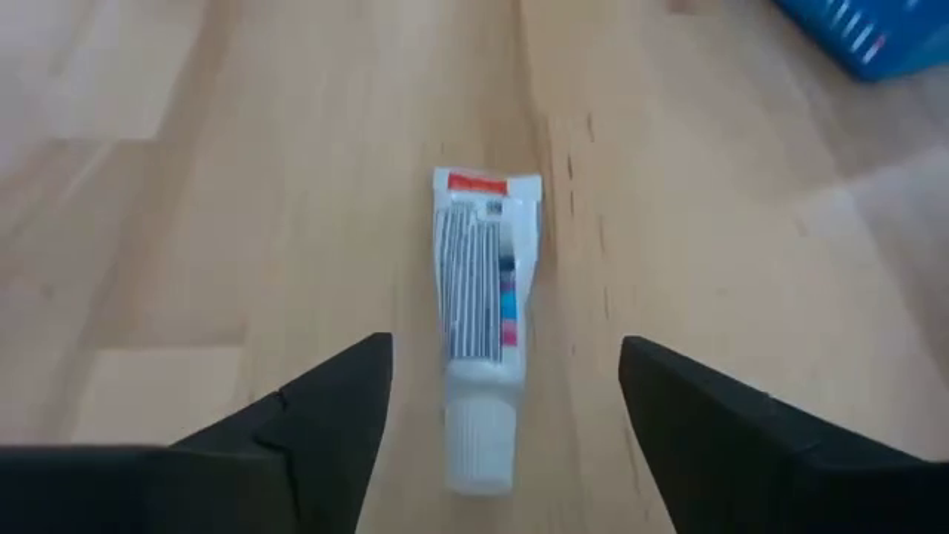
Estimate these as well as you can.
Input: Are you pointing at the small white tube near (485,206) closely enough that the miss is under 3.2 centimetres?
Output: yep
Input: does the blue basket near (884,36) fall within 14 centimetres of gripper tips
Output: nope
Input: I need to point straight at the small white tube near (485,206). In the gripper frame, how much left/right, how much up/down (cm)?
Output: Aligning the claw with the small white tube near (485,206) in gripper coordinates takes 0.6 centimetres to the left and 2.1 centimetres up.
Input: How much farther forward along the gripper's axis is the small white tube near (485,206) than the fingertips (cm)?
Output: Along where the gripper points, the separation between its tips and the small white tube near (485,206) is 5.4 centimetres.
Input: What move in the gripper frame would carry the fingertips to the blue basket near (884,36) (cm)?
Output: The TCP reaches the blue basket near (884,36) after a tool-frame translation of 14.8 centimetres to the right, 7.5 centimetres up and 10.8 centimetres forward.
